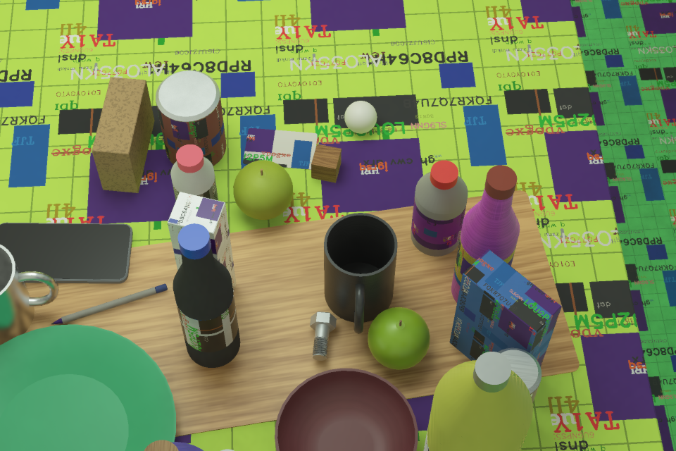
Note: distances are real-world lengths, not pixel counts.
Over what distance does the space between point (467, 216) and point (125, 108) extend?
0.432m

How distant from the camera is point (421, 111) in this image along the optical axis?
1.533 metres

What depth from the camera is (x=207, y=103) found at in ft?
4.593

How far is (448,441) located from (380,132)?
54.4 cm

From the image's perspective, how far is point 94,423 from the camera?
130.8 cm

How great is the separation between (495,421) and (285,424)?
12.38 inches

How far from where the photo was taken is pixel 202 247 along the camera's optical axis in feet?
3.803

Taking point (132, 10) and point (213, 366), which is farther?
point (132, 10)

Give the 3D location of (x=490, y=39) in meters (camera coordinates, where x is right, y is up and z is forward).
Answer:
(0.198, 0.242, 1.594)

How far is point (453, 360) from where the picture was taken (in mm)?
1354

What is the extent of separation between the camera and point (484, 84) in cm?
155.5

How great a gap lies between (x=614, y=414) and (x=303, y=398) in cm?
33.7

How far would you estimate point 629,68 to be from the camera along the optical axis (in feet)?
8.918

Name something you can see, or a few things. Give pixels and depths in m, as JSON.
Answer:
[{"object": "bottle", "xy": [479, 408], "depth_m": 1.032}, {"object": "box", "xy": [123, 134], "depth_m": 1.410}]

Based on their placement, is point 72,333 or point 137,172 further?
point 137,172

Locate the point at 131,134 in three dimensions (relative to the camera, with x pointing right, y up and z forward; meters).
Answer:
(-0.238, 0.105, 1.410)

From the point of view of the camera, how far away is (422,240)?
1403 mm

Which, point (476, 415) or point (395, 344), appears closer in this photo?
point (476, 415)
